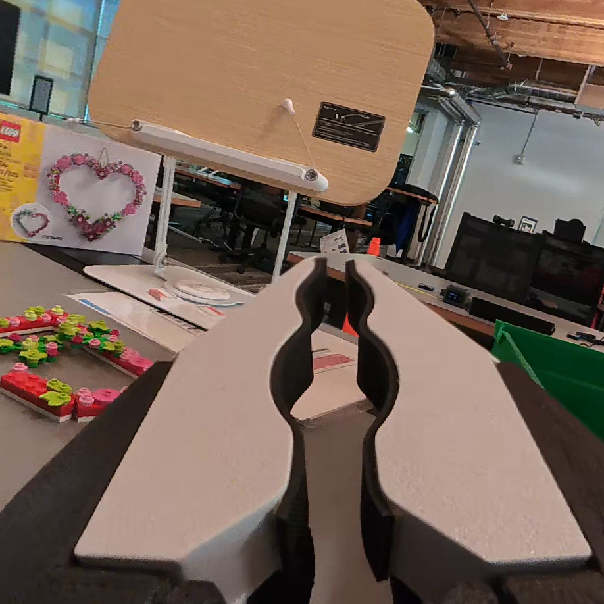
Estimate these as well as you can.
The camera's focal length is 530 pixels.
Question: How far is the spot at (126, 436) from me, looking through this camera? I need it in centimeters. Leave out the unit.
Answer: 8.3

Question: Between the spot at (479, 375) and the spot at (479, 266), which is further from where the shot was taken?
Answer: spot at (479, 266)

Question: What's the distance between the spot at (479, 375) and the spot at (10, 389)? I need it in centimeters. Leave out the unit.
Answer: 30.2

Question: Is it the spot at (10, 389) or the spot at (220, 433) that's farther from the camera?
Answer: spot at (10, 389)

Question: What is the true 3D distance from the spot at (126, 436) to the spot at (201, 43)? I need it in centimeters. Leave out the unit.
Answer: 58.7

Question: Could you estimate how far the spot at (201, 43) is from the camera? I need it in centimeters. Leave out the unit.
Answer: 58.4

